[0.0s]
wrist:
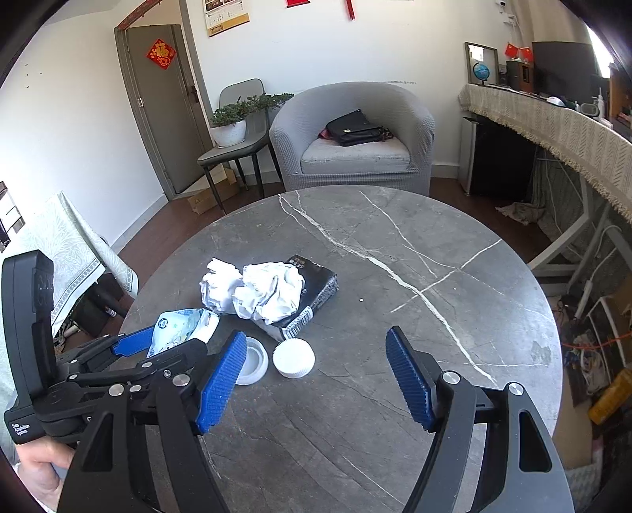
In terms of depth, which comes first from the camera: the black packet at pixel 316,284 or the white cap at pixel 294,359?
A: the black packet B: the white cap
B
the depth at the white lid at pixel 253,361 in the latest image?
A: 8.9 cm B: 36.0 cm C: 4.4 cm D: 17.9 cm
D
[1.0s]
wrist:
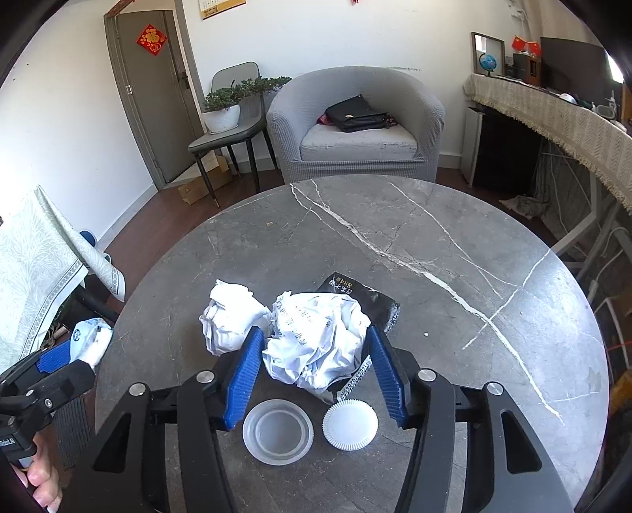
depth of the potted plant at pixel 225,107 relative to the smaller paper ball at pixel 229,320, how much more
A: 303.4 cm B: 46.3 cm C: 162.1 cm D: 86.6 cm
D
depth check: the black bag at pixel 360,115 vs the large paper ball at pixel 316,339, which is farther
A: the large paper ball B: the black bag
B
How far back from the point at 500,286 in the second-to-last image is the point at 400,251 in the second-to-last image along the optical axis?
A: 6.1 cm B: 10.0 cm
A
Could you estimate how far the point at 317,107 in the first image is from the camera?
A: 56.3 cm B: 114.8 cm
B
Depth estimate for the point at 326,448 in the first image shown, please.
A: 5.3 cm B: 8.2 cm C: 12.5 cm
C
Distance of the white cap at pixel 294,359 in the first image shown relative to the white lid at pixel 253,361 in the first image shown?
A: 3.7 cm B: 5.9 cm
A
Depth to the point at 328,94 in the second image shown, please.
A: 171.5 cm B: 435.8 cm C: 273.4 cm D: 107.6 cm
D
